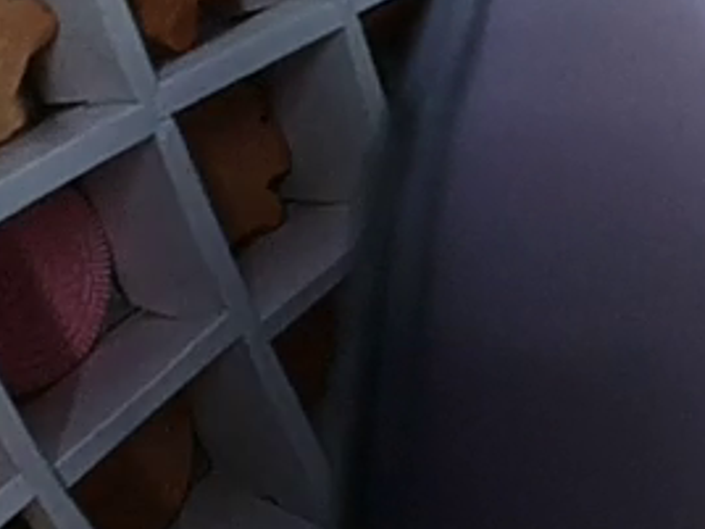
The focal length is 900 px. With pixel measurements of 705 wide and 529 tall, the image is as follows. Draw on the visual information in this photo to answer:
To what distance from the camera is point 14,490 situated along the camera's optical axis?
0.416 ft

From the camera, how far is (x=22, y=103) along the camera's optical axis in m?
0.146

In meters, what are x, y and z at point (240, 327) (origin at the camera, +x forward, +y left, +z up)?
(0.155, 0.019, -0.011)

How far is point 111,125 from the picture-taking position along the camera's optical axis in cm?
13.4

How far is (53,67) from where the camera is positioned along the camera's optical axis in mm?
144

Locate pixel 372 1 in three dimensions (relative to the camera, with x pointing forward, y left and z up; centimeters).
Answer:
(17.0, -0.3, 5.1)

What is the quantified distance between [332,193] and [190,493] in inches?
2.84

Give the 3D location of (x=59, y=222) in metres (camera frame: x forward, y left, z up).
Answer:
(0.162, 0.055, 0.007)

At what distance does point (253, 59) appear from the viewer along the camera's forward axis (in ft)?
0.499

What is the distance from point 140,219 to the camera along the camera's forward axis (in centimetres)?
15.6

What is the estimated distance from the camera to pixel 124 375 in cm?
15.2

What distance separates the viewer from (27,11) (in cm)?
13.9

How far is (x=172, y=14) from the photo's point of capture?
15.2cm
